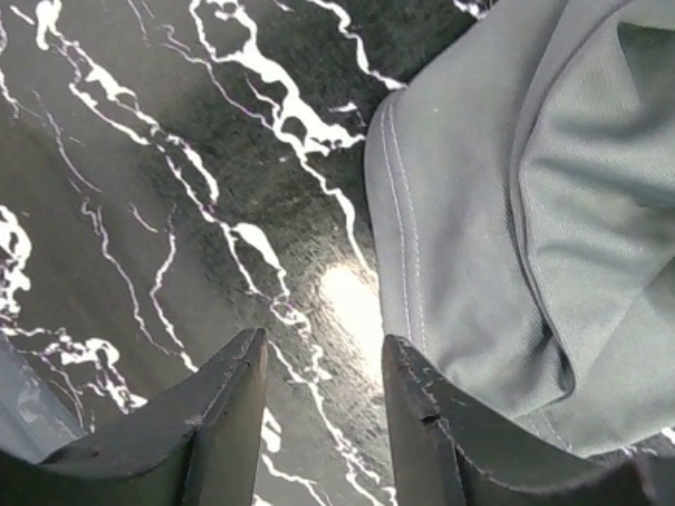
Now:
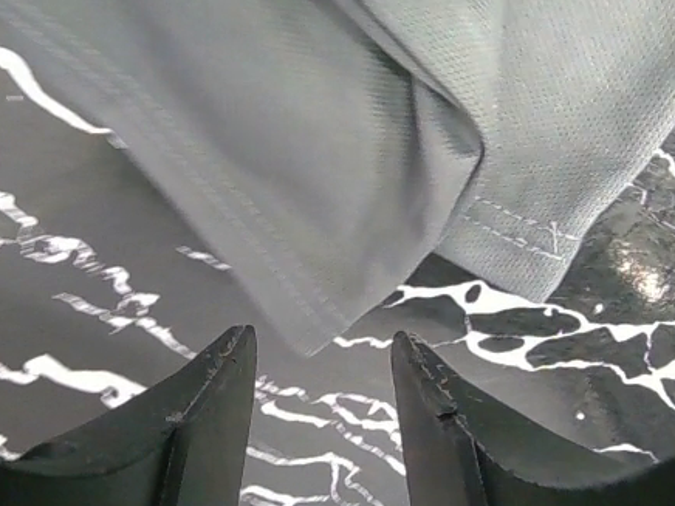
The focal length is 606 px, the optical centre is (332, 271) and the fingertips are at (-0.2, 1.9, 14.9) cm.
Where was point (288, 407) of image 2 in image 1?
[362, 485]
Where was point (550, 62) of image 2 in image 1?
[615, 366]
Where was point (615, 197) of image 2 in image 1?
[608, 450]
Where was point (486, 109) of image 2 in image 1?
[583, 374]
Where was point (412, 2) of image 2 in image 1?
[570, 306]
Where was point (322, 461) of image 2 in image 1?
out of view
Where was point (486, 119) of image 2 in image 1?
[581, 380]
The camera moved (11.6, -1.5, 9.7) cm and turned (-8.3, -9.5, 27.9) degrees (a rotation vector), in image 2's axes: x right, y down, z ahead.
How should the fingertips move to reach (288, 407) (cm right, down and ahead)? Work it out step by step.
Match in image 1: (362, 485)
Lens distortion: small
With the camera's turn undone = (362, 485) rotated by (8.3, 9.5, -27.9) degrees = (535, 337)
Disparity in x = 535 - 288 = 247 px
Pixels from centre = 535 - 332 = 203 px
Depth = (focal length · move right - pixels from centre · move ahead) / disparity = (606 · 11.6 - 203 · 9.7) / 247 = (7029.6 - 1969.1) / 247 = 5060.5 / 247 = 20.5 cm
Right of the camera = (x - centre x) · depth / focal length = (288 - 332) · 20.5 / 606 = -1.5 cm
Down from the camera = (y - centre y) · depth / focal length = (407 - 271) · 20.5 / 606 = 4.6 cm
From the fingertips = (right, down, depth) - fingertips = (-1.5, 4.6, 20.5) - (-0.2, 1.9, 14.9) = (-1.3, 2.7, 5.6) cm
Between the fingers? no
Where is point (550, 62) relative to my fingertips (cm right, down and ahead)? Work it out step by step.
Match in image 1: (615, 366)
Lens distortion: small
With the camera's turn undone = (615, 366) rotated by (8.3, 9.5, -27.9) degrees = (738, 102)
Disparity in x = 738 - 550 = 188 px
Pixels from centre = 738 - 332 = 406 px
Depth = (focal length · move right - pixels from centre · move ahead) / disparity = (606 · 11.6 - 406 · 9.7) / 188 = (7029.6 - 3938.2) / 188 = 3091.4 / 188 = 16.4 cm
Right of the camera = (x - centre x) · depth / focal length = (550 - 332) · 16.4 / 606 = 5.9 cm
Down from the camera = (y - centre y) · depth / focal length = (62 - 271) · 16.4 / 606 = -5.7 cm
From the fingertips = (right, down, depth) - fingertips = (5.9, -5.7, 16.4) - (-0.2, 1.9, 14.9) = (6.1, -7.6, 1.5) cm
Between the fingers? no
